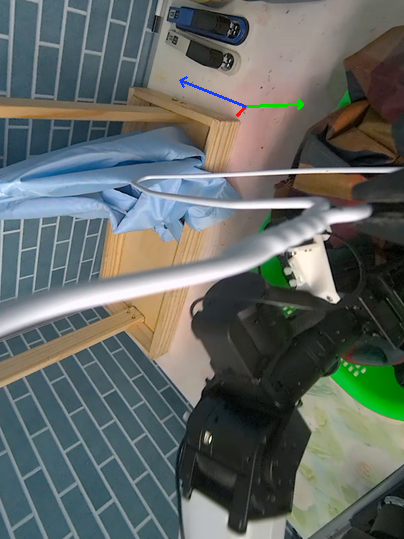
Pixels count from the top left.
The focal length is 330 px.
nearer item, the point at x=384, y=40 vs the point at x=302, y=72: The point at x=384, y=40.
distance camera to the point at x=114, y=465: 77.2 cm.
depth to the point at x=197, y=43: 48.1 cm.
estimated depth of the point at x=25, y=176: 32.7 cm.
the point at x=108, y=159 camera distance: 37.9 cm.
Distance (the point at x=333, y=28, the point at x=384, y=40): 18.0 cm.
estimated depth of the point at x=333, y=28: 41.0 cm.
